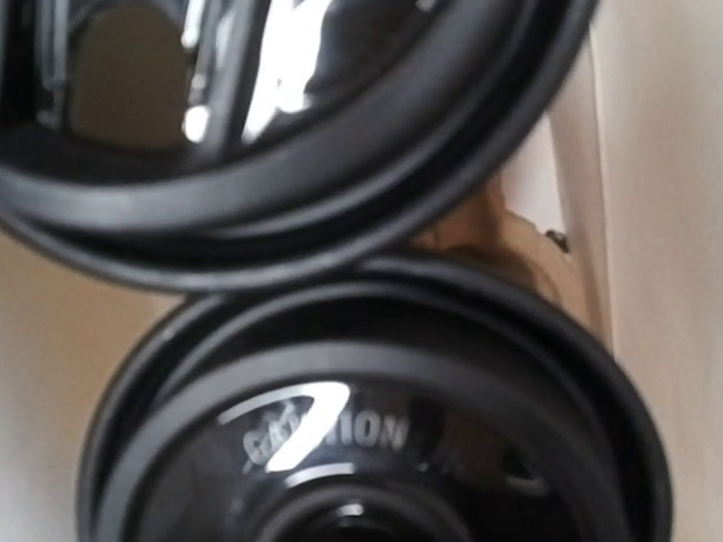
**Question:** Estimate depth: the surface at (518, 426).
**Answer:** 7.3 cm

**Question:** What distance is the surface at (416, 496) from the camera at?
**Answer:** 7.6 cm

**Question:** Where along the depth axis is the surface at (329, 541), counting from the camera?
**Answer:** 7.9 cm

**Question:** What depth does the camera see the surface at (333, 525) at?
**Answer:** 7.9 cm

